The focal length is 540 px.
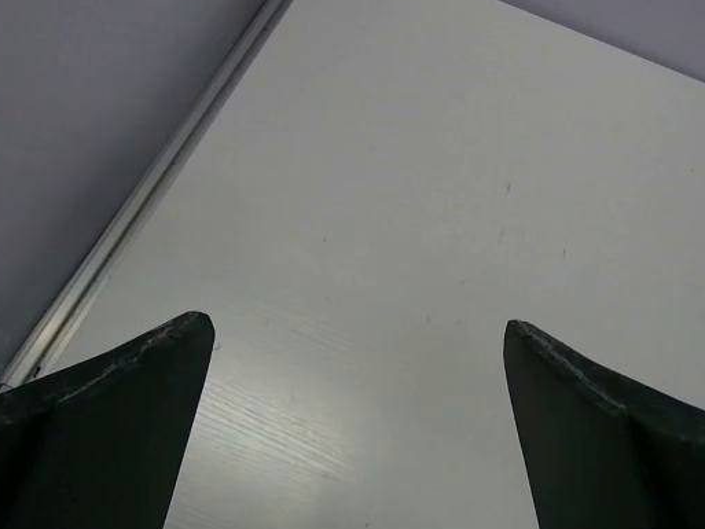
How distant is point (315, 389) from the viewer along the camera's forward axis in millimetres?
437

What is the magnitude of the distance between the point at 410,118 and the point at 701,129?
13.64 inches

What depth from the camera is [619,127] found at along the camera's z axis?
0.589 metres

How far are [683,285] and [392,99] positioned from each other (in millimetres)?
348

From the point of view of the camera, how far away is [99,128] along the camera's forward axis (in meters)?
0.447

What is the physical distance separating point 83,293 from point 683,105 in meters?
0.671

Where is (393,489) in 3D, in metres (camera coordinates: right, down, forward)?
(0.032, 0.173, 0.411)

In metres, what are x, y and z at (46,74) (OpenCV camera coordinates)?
(-0.206, -0.128, 0.370)

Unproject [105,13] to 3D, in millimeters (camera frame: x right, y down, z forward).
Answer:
(-181, -184, 401)

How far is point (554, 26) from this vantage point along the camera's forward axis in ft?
2.118

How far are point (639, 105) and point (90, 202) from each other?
590mm

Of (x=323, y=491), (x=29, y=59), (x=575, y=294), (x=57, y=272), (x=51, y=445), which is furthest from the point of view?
(x=575, y=294)

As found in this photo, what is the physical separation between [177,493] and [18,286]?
20.1 cm

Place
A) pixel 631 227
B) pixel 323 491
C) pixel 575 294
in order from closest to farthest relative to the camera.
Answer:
pixel 323 491 → pixel 575 294 → pixel 631 227

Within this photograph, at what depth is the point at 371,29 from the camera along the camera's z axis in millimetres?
607

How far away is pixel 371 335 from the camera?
18.09 inches

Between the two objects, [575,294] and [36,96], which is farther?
[575,294]

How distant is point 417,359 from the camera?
1.495 ft

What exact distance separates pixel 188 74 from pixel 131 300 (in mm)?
238

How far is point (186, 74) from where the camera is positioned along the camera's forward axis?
0.539 metres

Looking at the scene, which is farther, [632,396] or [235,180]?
[235,180]

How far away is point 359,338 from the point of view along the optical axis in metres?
0.458

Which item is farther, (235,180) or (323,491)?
(235,180)
